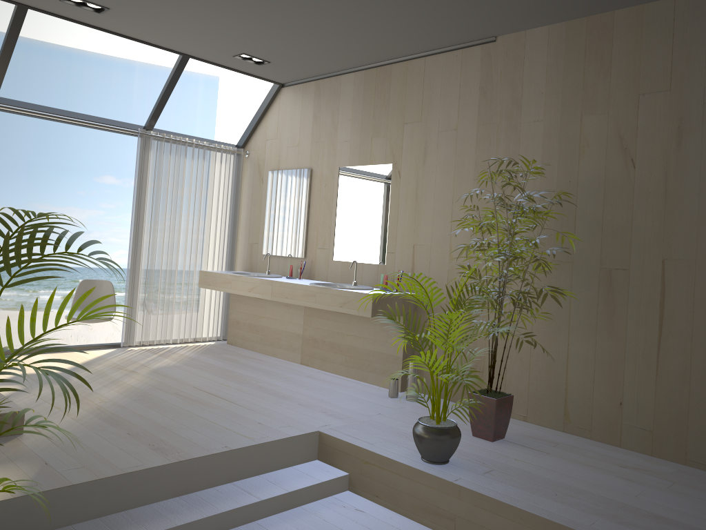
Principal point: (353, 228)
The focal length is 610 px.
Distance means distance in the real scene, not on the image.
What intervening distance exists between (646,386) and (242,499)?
2.42m

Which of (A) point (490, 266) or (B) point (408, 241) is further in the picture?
(B) point (408, 241)

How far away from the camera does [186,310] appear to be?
6.20m

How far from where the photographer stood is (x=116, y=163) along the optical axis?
15.5m

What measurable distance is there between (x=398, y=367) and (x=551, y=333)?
1.28 metres

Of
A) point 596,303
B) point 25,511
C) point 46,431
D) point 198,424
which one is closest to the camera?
point 25,511

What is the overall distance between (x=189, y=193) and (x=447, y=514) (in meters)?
4.24

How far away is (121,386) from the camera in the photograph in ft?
14.4

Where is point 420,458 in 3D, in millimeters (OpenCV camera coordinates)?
(362, 1237, 3283)

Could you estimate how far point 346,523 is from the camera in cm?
304

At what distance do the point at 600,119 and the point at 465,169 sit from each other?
1.06 meters

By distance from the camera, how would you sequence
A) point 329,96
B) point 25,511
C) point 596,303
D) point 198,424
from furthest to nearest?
point 329,96 > point 596,303 > point 198,424 > point 25,511

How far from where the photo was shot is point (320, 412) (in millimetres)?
4064

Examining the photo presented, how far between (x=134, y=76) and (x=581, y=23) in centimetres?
1383

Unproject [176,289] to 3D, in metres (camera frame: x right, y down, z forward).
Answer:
(-1.78, 0.62, 6.17)

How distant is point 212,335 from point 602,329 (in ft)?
13.2

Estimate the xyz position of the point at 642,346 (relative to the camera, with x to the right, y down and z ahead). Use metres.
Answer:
(1.75, 0.71, 3.68)

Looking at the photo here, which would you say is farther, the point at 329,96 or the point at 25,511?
the point at 329,96

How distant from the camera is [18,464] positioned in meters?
2.82

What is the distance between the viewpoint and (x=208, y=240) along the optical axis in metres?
6.37

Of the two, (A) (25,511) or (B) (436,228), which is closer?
(A) (25,511)

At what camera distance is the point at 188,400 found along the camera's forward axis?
13.5 ft

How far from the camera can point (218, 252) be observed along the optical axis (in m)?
6.47
